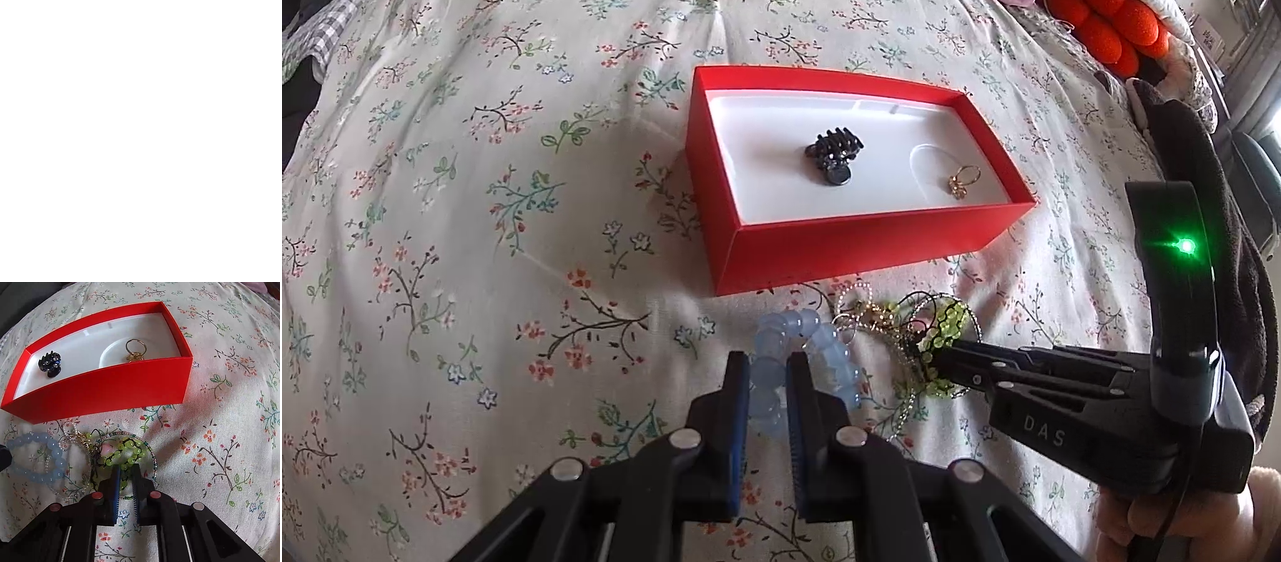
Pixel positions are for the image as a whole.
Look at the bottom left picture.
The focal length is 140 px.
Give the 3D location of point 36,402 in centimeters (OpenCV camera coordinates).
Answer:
(-8.9, -1.9, 9.6)

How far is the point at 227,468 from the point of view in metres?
0.094

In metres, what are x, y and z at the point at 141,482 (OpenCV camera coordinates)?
(0.001, 0.041, 0.090)

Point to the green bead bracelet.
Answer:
(130, 447)

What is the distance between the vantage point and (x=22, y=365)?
0.388ft

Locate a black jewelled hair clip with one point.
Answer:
(50,363)

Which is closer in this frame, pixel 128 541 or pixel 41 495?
pixel 128 541

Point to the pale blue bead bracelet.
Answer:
[58, 454]

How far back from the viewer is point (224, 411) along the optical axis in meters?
0.106

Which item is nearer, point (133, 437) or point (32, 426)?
point (133, 437)

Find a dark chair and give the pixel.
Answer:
(1,301)

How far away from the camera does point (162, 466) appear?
0.105 m

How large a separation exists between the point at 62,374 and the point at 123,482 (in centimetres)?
11.4

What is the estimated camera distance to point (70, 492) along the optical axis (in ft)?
0.361

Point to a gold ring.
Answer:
(136, 350)

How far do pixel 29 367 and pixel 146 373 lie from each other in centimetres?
15.3

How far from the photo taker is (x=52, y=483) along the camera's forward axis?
11.5 centimetres

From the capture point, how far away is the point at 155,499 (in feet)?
0.234

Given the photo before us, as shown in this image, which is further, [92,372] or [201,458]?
[201,458]

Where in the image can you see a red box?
[103, 391]

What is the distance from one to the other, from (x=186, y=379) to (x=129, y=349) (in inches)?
2.18

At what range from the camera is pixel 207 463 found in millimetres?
98

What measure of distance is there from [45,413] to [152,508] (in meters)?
0.129
